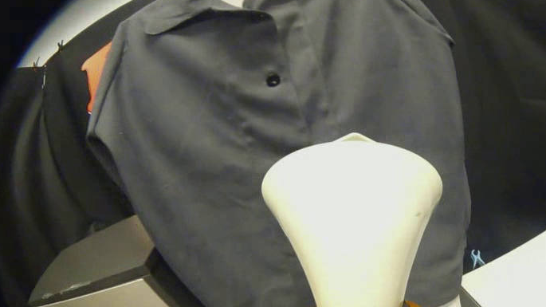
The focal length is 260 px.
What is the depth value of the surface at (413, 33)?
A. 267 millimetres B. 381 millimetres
A
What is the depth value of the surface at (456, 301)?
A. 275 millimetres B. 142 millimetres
A
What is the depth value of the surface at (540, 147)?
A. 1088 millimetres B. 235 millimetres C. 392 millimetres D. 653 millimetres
D
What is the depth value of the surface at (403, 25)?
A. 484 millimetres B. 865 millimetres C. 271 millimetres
C
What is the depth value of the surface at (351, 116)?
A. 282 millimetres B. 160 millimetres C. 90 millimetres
A
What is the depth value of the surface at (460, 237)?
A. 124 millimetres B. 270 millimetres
B
